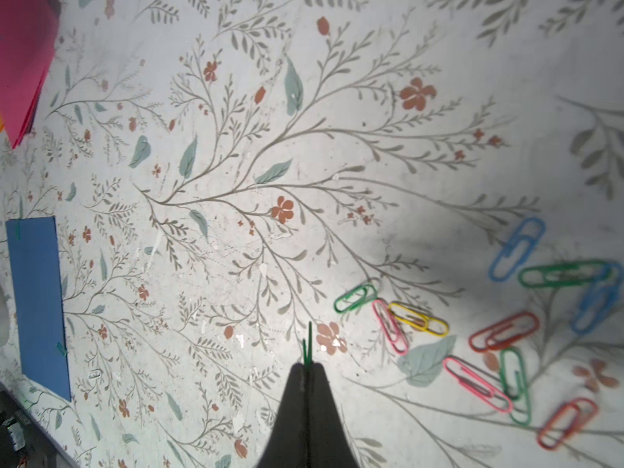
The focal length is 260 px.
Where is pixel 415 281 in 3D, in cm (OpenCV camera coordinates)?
(5.0, 2.2, 12.9)

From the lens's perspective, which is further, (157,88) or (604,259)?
(157,88)

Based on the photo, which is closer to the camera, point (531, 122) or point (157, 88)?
point (531, 122)

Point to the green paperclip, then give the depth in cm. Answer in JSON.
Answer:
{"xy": [307, 344], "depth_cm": 15.7}

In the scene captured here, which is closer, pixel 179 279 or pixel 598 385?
pixel 598 385

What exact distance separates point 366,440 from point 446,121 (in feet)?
0.521

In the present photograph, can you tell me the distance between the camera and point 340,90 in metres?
0.138

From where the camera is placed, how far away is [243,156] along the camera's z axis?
0.560 feet

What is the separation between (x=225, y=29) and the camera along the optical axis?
17.0 cm

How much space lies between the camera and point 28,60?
0.302m

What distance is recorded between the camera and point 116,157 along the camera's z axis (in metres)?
0.237

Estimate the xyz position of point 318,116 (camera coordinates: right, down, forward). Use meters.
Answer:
(0.003, -0.061, 0.145)

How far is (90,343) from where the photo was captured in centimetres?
28.6

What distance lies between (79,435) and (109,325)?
0.538ft

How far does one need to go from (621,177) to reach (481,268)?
0.054 meters

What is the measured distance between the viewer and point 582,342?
103 millimetres

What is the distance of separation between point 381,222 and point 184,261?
0.154 metres

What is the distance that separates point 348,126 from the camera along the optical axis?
0.138 meters
